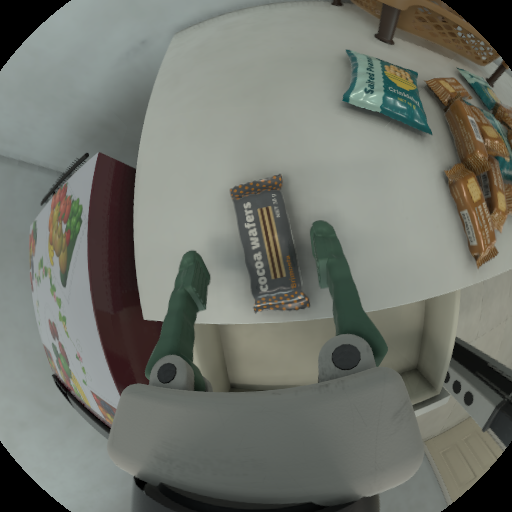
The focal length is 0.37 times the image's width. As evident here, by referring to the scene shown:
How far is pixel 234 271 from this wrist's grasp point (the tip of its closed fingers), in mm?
49

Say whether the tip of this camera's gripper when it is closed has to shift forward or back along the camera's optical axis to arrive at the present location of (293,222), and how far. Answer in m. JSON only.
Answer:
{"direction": "forward", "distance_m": 0.029}

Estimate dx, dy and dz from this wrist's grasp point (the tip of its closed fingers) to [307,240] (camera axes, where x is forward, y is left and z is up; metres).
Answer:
(0.026, -0.045, 0.012)

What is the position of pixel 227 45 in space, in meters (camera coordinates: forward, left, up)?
(0.184, 0.050, 0.372)

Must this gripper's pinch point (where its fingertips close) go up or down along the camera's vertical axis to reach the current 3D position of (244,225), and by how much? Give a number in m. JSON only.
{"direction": "up", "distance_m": 0.022}

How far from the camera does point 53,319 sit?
0.719 ft

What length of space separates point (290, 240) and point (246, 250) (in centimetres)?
3.4

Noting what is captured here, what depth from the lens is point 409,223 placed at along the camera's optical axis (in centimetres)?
13.8

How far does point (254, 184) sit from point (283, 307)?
0.11m

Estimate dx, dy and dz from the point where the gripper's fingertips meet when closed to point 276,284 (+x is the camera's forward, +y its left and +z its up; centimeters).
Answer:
(0.4, -1.5, -2.3)

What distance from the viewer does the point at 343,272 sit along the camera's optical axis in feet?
0.27

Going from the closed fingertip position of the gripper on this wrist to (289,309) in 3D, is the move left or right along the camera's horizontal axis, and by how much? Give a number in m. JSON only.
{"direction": "right", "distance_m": 0.027}

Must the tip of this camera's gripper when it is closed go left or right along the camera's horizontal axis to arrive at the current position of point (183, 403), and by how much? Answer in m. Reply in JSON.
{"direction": "left", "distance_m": 0.019}

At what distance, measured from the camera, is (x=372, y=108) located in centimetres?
12.9

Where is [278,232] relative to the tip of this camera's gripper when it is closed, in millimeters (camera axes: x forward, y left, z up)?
(4, -16, 16)

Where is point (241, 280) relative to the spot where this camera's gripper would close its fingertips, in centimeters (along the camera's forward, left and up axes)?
(4.0, 1.4, -2.4)

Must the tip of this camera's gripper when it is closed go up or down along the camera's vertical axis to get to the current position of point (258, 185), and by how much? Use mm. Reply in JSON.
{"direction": "up", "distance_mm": 58}

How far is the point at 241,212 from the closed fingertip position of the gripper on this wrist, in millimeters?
36

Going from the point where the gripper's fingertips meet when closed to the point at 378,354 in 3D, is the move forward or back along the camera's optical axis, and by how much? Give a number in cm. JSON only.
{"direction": "back", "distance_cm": 8.8}

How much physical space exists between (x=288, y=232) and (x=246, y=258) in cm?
3.8
